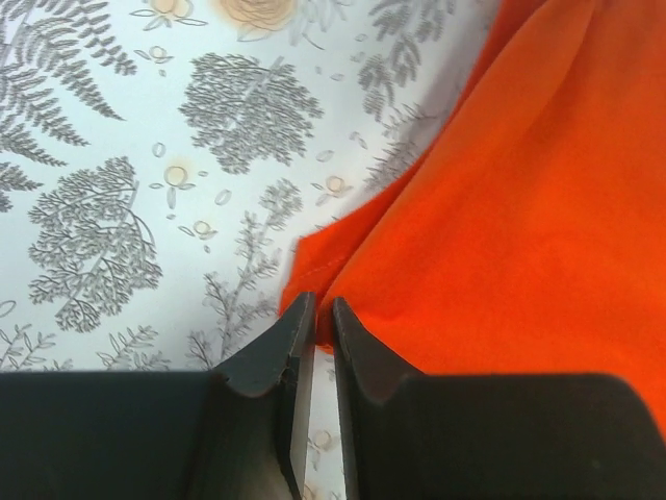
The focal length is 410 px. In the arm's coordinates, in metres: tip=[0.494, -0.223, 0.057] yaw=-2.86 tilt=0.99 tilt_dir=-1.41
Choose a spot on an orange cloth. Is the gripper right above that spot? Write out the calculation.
Orange cloth: at (512, 255)
Going straight down, the gripper lands at: (315, 302)
Error right in the picture ≈ 0.097 m
Error up in the picture ≈ 0.022 m
Picture right, in the arm's axes = (cos(yaw), sin(yaw)) = (cos(-2.86), sin(-2.86)) = (-0.961, -0.278)
Picture up, in the arm's axes = (-sin(yaw), cos(yaw)) = (0.278, -0.961)
Move = error right × picture right + error up × picture up = 0.097 × (-0.961, -0.278) + 0.022 × (0.278, -0.961) = (-0.087, -0.048) m
Goal = tip + move = (0.494, -0.223) + (-0.087, -0.048) = (0.407, -0.271) m
Length of the move = √((-0.087)² + (-0.048)²) = 0.099 m
Lined up (within 0.02 m)? 0.099 ≥ 0.02, so no
